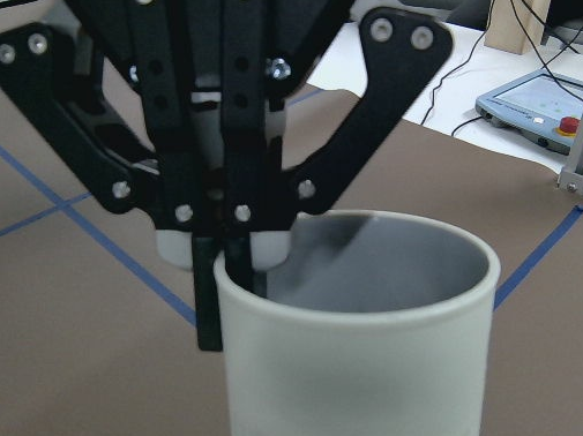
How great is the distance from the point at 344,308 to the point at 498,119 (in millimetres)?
761

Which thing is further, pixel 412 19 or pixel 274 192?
pixel 274 192

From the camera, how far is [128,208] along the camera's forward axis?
169 millimetres

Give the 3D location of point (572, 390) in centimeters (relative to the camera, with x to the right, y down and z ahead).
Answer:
(19.6, 12.1, 36.6)

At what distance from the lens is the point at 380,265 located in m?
0.21

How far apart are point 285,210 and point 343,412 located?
0.198 ft

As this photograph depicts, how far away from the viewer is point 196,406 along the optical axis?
1.215 feet

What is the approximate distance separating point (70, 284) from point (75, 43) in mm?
356

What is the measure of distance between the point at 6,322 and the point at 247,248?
0.36m

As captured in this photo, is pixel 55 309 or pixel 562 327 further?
pixel 55 309

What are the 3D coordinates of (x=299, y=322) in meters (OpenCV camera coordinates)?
(0.002, 0.028, 0.144)

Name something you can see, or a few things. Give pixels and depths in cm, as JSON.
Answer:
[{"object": "cup", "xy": [359, 380], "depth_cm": 14.5}]

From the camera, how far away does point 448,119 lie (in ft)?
3.00

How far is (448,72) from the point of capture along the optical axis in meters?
1.08

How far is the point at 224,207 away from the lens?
16.3cm

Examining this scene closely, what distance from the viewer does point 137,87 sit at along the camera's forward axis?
15.5 centimetres

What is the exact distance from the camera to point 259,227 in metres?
0.16

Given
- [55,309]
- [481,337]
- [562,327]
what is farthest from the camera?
[55,309]
